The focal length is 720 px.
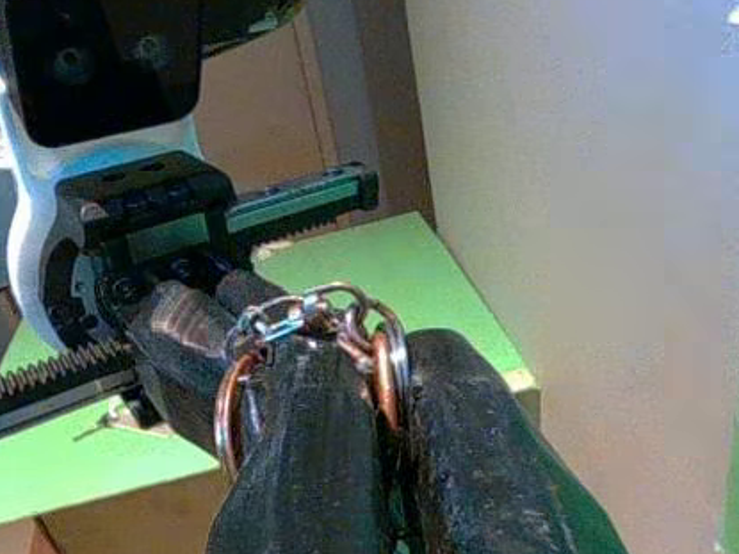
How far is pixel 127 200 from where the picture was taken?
156 millimetres

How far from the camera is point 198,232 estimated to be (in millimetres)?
167

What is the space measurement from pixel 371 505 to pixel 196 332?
0.248 feet

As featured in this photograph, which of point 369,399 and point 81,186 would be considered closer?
point 369,399

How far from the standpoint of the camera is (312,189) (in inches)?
7.27

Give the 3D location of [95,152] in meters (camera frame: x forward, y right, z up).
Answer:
(0.166, -0.064, 0.029)

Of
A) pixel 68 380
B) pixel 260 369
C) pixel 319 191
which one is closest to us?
pixel 260 369

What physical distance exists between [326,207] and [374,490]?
0.419 ft

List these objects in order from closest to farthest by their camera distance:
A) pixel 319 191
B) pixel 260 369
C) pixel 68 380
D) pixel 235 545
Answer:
pixel 235 545, pixel 260 369, pixel 68 380, pixel 319 191

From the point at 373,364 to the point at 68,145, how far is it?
0.359 feet

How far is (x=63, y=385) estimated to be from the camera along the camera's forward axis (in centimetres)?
14.5

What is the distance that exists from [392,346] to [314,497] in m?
0.029

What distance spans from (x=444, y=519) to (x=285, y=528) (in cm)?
1.4

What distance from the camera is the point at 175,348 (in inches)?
5.19

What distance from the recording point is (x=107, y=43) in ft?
0.491

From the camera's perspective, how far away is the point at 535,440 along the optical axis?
7.0cm

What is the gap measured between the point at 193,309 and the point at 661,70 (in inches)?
12.56

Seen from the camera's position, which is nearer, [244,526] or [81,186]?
[244,526]

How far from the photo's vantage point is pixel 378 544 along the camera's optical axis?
0.061 metres

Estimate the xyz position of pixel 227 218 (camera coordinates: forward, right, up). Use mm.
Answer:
(171, -34, 14)

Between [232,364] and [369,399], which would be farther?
[232,364]

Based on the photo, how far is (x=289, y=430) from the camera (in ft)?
0.231

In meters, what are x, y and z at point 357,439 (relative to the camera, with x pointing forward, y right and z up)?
(0.070, -0.001, -0.016)
